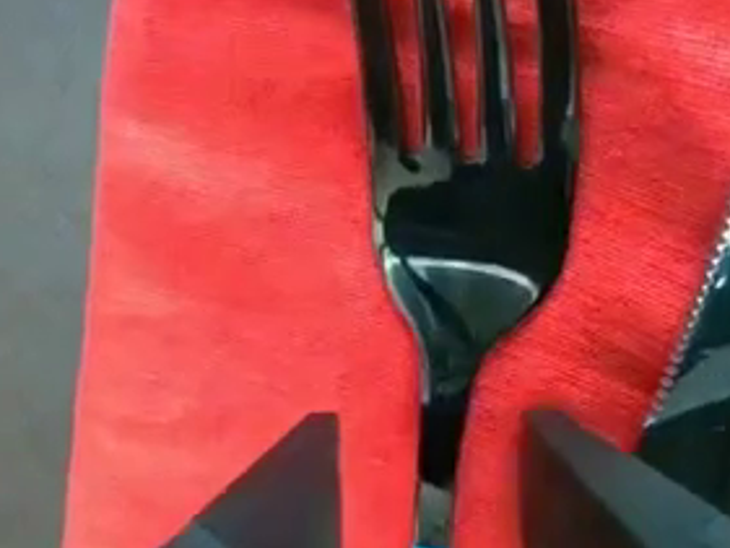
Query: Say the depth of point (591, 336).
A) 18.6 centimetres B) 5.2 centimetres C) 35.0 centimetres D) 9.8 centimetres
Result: D)
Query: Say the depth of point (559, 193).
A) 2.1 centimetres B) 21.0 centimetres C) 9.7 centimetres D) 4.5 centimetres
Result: C)
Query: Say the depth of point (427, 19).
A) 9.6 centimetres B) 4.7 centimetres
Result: A)
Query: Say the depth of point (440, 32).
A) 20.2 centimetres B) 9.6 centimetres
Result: B)
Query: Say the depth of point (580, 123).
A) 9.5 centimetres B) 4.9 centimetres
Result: A)
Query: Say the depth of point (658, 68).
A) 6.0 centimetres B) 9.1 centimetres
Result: B)
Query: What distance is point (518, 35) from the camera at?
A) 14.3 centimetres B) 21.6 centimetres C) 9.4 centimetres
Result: C)
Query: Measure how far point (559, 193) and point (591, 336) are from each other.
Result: 1.7 centimetres
